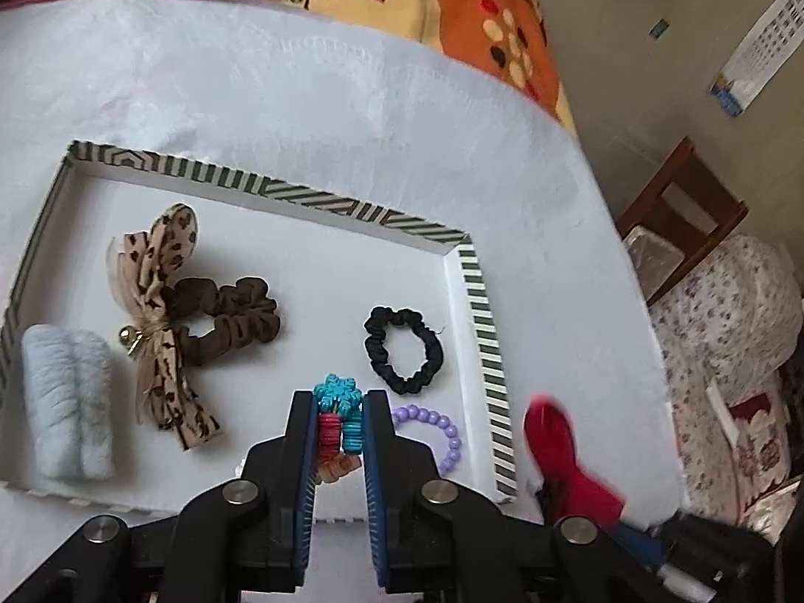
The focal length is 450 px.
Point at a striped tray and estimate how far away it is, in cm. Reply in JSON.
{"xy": [107, 191], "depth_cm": 28.9}
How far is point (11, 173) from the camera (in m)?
0.259
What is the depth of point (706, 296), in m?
1.076
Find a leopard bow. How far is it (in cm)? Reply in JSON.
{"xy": [148, 257], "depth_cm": 24.8}
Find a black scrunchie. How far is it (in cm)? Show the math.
Pixel: (380, 317)
Edge pixels: (371, 312), (430, 381)
Size in pixels = sqrt((430 - 371)^2 + (381 - 312)^2) = 91 px
Physical size: about 6.6 cm
Distance = focal length * physical size / size in pixels = 450 * 6.6 / 91 = 32.6 cm
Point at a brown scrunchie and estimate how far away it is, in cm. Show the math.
Pixel: (241, 310)
Edge pixels: (212, 281), (235, 349)
Size in pixels = sqrt((235 - 212)^2 + (349 - 281)^2) = 72 px
Physical size: about 4.4 cm
Distance = focal length * physical size / size in pixels = 450 * 4.4 / 72 = 27.5 cm
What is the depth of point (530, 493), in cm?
32.2
